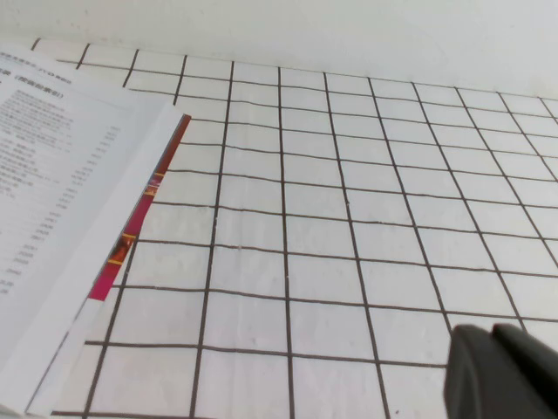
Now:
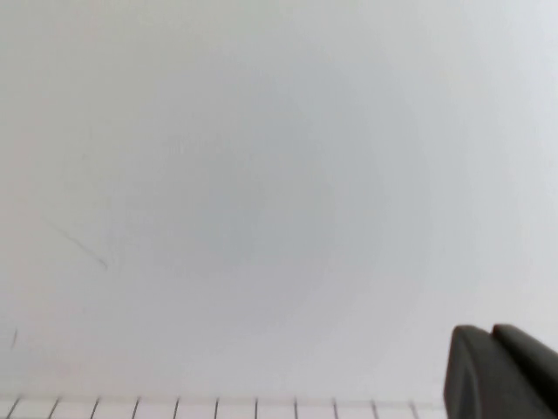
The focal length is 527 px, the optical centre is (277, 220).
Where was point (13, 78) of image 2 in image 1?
out of view
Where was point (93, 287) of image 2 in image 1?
out of view
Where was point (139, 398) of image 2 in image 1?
[89, 33]
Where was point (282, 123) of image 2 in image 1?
out of view
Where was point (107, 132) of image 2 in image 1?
out of view
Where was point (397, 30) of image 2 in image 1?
out of view
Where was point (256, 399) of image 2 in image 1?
[233, 50]
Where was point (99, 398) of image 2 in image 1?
[39, 28]
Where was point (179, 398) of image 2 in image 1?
[138, 38]
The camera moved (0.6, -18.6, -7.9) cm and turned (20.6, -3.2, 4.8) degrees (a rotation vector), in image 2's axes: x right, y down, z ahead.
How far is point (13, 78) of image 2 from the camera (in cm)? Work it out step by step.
Same point in image 1: out of view, so can't triangulate
Depth ≈ 49.6 cm
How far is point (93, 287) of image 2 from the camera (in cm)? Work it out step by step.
Same point in image 1: out of view, so can't triangulate
Depth ≈ 58.1 cm
